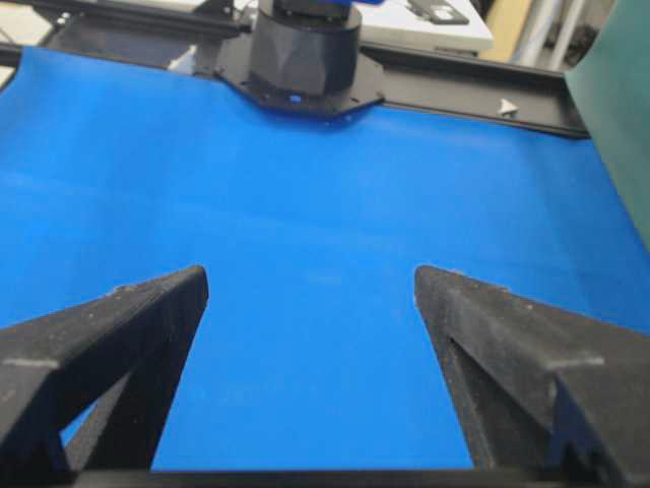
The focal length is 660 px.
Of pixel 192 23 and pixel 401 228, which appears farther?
pixel 192 23

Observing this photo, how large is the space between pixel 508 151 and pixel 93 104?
0.448m

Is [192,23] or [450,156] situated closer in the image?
[450,156]

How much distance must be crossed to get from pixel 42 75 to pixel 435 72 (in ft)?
1.552

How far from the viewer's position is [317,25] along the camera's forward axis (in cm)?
70.1

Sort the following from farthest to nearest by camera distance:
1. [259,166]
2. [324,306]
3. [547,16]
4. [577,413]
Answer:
[547,16], [259,166], [324,306], [577,413]

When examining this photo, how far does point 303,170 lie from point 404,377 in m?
0.255

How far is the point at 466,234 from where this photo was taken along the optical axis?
2.043 ft

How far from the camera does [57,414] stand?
8.7cm

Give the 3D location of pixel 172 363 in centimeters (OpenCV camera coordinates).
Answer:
(-3.0, 2.3, 13.5)

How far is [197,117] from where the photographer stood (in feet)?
2.265

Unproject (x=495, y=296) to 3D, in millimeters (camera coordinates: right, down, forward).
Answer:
(32, 8, 120)

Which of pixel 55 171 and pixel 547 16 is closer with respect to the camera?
pixel 55 171

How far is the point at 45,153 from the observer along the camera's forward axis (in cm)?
60.1

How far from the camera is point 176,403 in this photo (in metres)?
0.432

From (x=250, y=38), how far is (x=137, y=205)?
0.337m

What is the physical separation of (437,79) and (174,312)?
76.6 cm

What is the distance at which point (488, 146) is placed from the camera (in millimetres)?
737

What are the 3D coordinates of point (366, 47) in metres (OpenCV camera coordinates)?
(0.059, -0.268, 0.864)

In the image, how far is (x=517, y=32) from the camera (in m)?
2.166

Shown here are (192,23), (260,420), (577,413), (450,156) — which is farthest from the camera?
(192,23)

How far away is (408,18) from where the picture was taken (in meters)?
1.079

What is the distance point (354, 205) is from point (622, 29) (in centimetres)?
42.9
